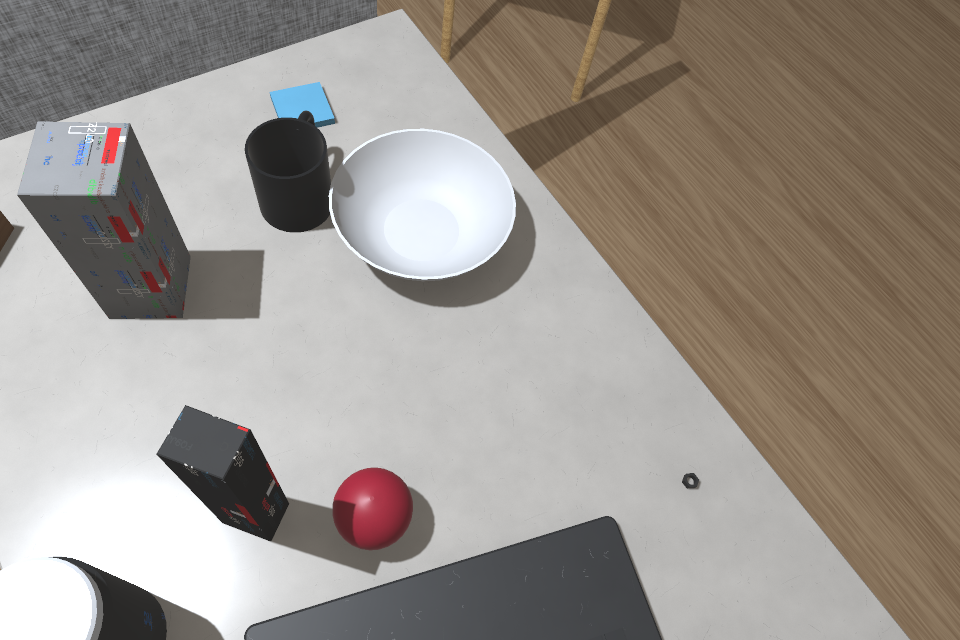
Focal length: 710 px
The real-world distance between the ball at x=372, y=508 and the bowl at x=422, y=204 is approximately 353 mm.
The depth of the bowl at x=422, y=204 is 780 mm.
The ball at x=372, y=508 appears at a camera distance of 560 mm.
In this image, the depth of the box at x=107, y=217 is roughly 543 mm.
